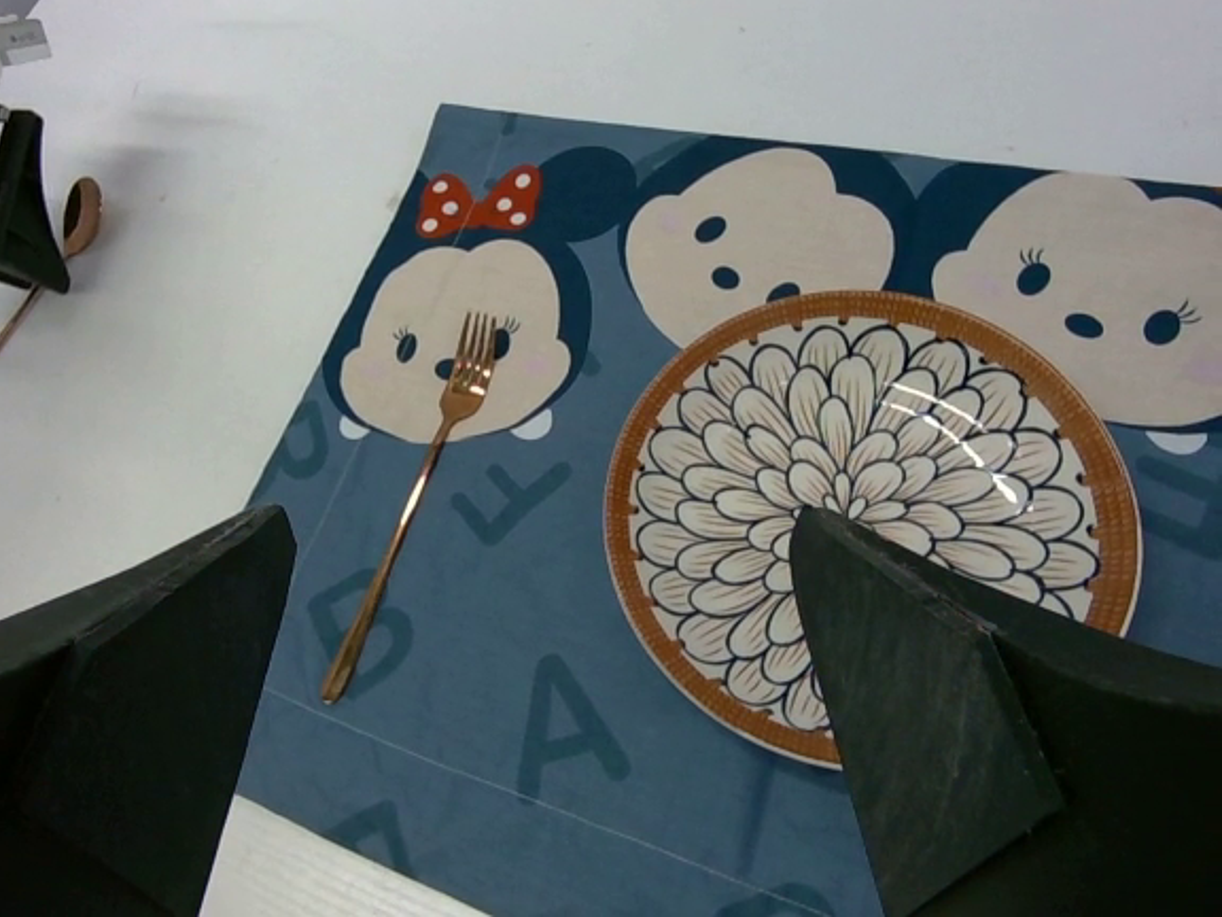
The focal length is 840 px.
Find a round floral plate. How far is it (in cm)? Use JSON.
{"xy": [894, 412], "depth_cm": 37.7}
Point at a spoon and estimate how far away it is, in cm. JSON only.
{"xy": [83, 200], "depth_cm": 58.3}
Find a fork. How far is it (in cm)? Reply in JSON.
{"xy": [465, 391], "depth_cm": 45.4}
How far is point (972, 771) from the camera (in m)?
0.085
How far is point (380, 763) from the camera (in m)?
0.378
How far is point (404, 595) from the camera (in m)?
0.411
